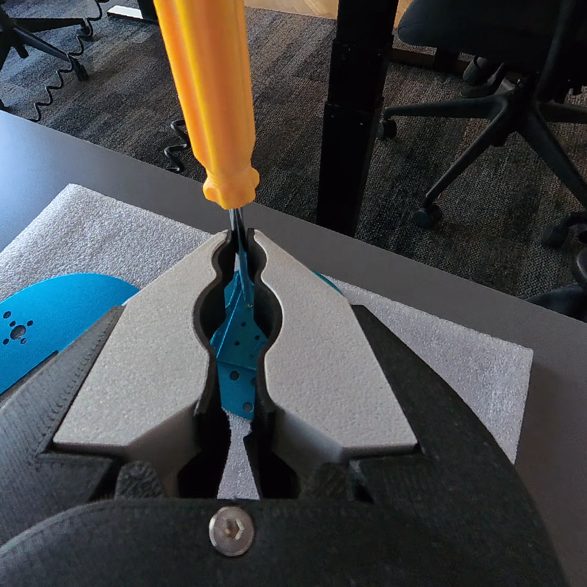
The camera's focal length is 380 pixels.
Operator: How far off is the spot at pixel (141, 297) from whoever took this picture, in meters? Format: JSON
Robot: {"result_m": 0.09}
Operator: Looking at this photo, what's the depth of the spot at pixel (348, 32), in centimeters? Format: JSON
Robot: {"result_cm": 49}
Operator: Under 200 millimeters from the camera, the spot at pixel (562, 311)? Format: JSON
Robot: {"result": false}
